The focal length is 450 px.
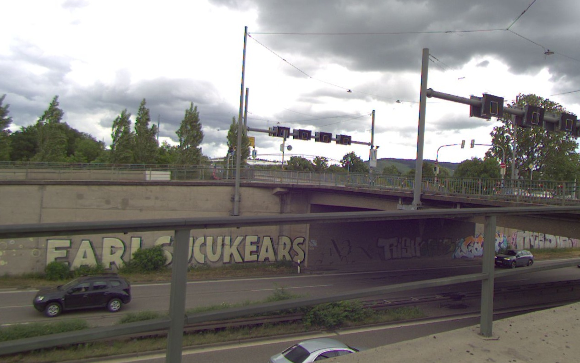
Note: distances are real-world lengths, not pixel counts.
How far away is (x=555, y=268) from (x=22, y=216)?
44109mm

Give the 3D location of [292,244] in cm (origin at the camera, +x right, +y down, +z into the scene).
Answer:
(20, 510, 3809)

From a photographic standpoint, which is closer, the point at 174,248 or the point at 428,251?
the point at 174,248

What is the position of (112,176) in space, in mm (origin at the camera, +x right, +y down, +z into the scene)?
(-14336, -396, 37411)

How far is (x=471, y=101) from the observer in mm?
26814

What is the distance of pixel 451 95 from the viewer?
25821mm

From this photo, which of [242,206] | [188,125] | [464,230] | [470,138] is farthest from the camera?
[470,138]

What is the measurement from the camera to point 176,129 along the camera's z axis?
45.7 meters

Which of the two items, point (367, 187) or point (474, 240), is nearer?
point (367, 187)

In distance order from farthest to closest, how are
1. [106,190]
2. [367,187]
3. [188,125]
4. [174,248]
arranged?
[188,125] > [174,248] > [106,190] > [367,187]

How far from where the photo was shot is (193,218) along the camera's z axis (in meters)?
34.2

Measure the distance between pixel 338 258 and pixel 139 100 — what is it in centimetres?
2739

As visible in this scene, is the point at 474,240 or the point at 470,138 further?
the point at 470,138

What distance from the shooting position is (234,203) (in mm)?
35276

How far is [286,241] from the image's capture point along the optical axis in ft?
124

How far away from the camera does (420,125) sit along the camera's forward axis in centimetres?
2470

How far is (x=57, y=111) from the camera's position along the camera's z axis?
40582mm

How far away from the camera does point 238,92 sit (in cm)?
3508

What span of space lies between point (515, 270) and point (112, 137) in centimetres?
3814

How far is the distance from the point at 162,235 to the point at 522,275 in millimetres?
29277

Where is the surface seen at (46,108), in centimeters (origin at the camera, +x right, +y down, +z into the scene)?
(-2101, -609, 4017)

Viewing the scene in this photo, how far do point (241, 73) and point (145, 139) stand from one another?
18.9m

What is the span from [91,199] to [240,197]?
1053 centimetres
